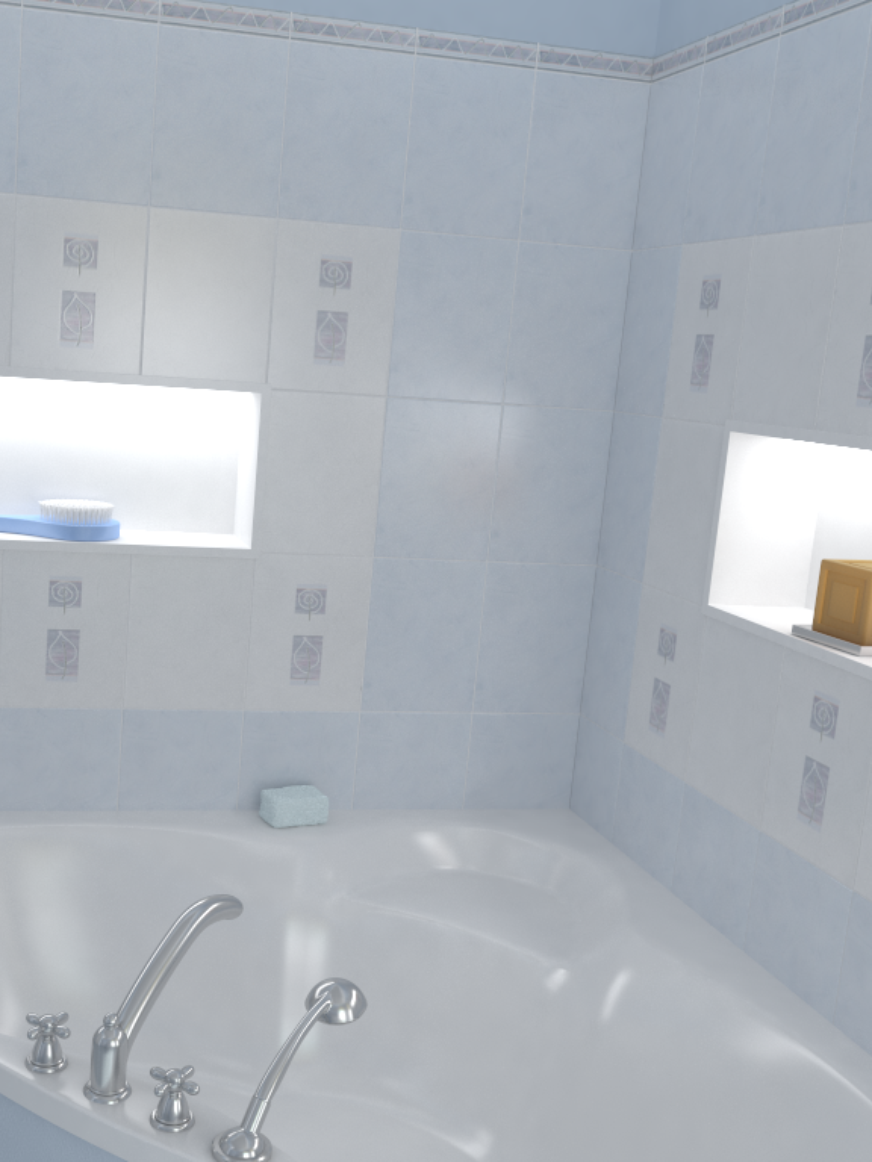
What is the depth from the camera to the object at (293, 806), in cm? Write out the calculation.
Edge pixels: (258, 809), (328, 803)
Physical size across the view ≈ 14.7 cm
Apparent size = √((328 - 258)² + (809 - 803)²) = 70 px
Focal length ≈ 1340 px
Distance = focal length · physical size / apparent size = 1340 · 14.7 / 70 = 281.4 cm
